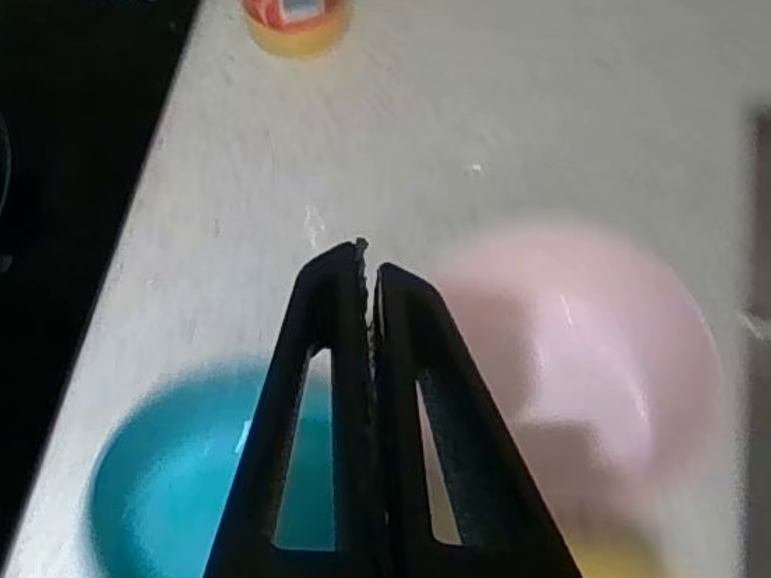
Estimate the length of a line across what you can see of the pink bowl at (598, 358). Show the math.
Real size ≈ 12.1 cm
Edge pixels: (531, 224), (661, 482)
Apparent size = √((661 − 531)² + (482 − 224)²) = 289 px
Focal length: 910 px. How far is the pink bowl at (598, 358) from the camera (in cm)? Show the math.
Depth = focal length × real size / apparent size = 910 × 12.1 / 289 = 38.1 cm
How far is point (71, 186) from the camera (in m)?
0.434
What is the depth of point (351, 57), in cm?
46.0
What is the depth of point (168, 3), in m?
0.485
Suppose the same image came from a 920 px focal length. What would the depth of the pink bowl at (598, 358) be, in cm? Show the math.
Depth = focal length × real size / apparent size = 920 × 12.1 / 289 = 38.5 cm
